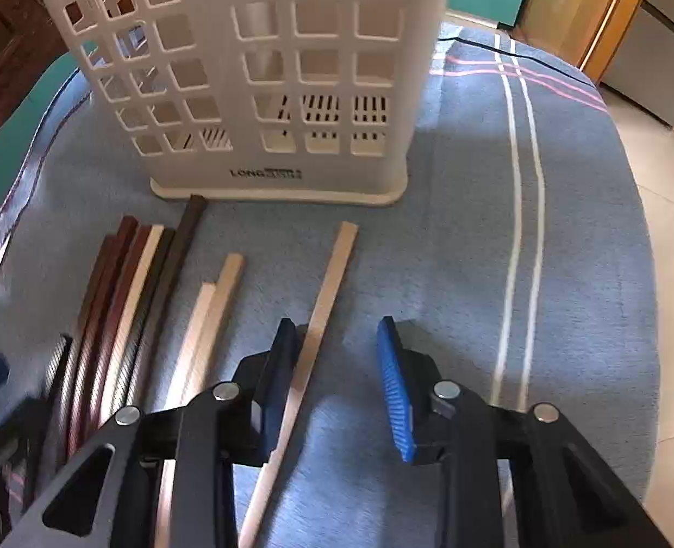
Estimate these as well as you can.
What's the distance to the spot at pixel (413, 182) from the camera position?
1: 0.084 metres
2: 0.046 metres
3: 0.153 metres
3
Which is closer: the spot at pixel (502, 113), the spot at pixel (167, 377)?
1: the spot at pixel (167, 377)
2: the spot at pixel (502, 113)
1
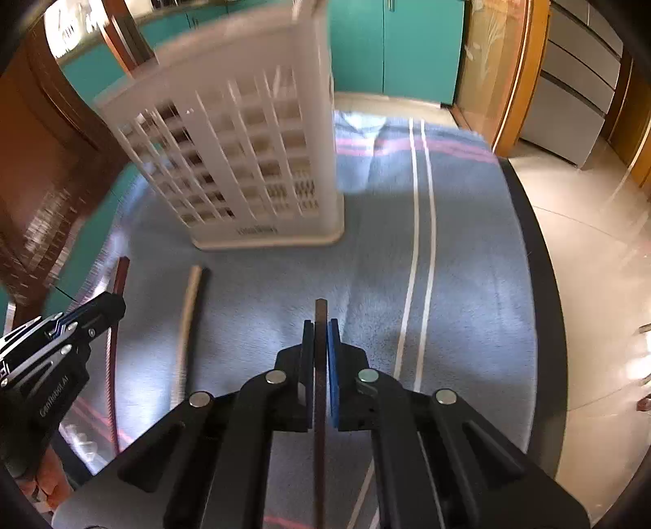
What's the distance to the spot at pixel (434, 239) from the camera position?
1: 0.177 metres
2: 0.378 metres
1
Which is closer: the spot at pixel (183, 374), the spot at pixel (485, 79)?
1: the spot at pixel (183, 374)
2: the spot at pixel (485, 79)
1
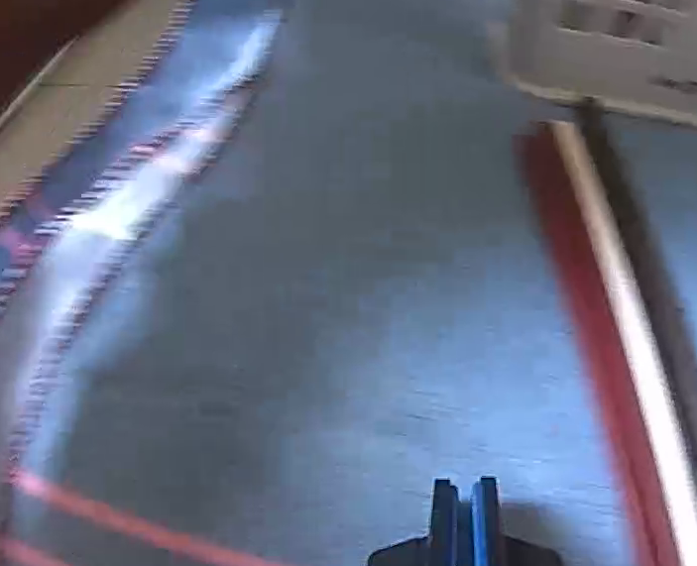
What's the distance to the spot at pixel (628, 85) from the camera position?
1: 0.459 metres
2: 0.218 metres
2
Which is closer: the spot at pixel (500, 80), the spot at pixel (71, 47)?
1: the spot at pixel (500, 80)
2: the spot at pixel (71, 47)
2
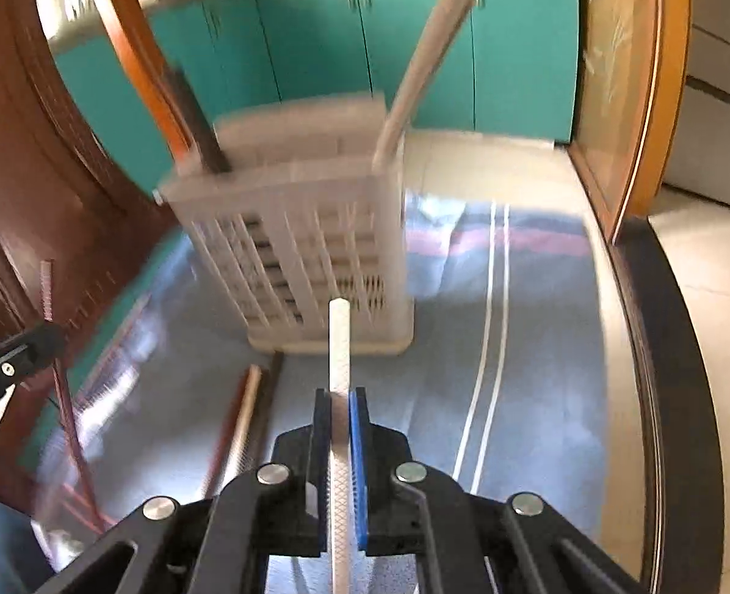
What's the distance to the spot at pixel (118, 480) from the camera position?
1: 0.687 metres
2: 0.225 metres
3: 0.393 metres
2
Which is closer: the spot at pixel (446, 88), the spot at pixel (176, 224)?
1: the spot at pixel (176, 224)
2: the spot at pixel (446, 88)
1
